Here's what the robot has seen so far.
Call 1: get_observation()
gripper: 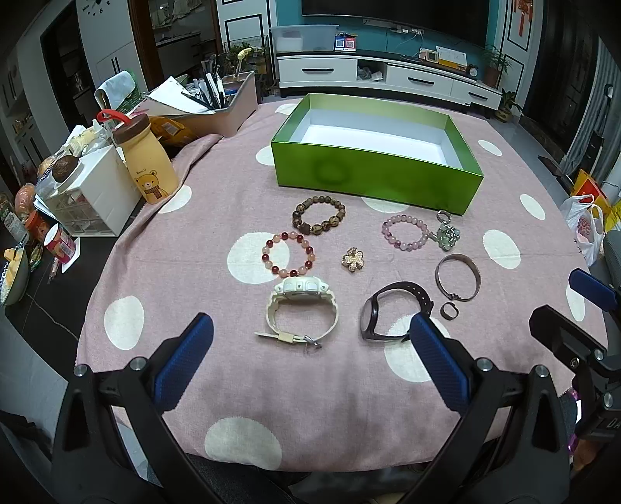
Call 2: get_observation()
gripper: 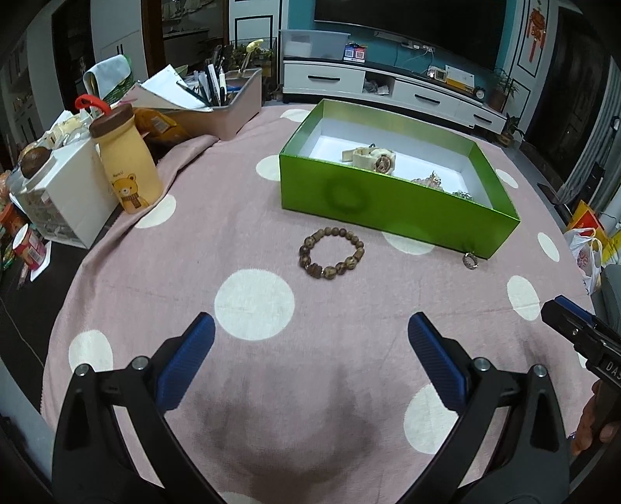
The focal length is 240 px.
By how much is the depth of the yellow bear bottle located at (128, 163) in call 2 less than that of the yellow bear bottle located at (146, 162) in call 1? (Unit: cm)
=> 6.2
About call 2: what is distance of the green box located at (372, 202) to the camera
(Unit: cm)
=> 23.2
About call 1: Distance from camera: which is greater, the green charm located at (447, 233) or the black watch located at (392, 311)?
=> green charm
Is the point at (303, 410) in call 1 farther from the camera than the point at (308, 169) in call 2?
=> No.
